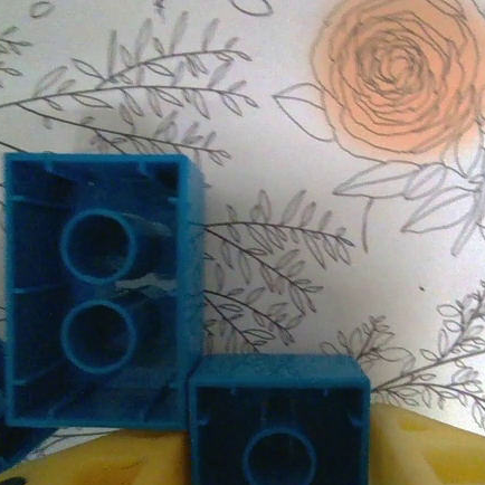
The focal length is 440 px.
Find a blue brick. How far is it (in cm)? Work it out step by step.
Position in the image: (279, 421)
Edge pixels: (191, 445), (368, 445)
Apparent span = 368 - 191 = 177 px
True span ≈ 3.2 cm
Distance = focal length × true span / apparent span = 440 × 3.2 / 177 = 8.0 cm
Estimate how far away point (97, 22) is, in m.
0.10
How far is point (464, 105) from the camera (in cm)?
9.6
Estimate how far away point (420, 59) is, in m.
0.10
